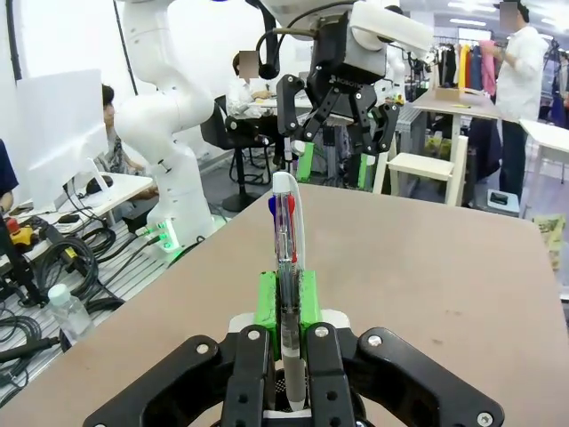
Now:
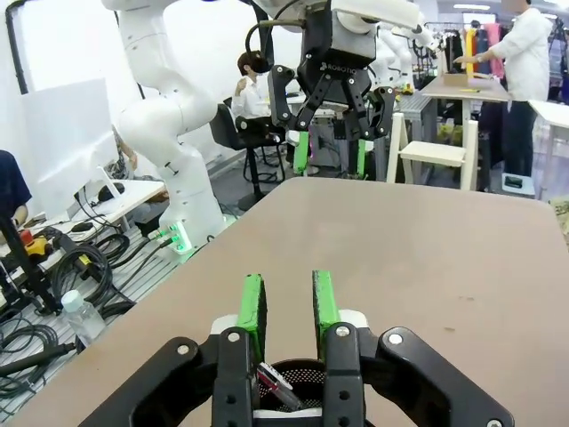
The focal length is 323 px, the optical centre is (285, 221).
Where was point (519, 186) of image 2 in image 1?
[504, 203]
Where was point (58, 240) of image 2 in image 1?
[44, 231]
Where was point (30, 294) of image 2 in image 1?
[14, 284]
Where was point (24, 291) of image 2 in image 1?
[8, 281]
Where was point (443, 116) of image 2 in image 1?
[431, 128]
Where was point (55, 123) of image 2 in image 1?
[49, 111]
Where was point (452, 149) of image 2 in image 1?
[441, 162]
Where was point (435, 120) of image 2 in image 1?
[423, 132]
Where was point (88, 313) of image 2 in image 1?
[74, 308]
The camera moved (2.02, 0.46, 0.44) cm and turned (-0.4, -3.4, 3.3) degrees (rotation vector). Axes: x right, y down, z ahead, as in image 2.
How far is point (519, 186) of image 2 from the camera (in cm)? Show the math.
Same point in image 1: (504, 203)
Lens distortion: too large to triangulate
Estimated depth ≈ 135.2 cm
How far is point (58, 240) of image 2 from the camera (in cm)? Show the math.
Same point in image 1: (44, 231)
Lens distortion: too large to triangulate
Estimated depth ≈ 74.9 cm
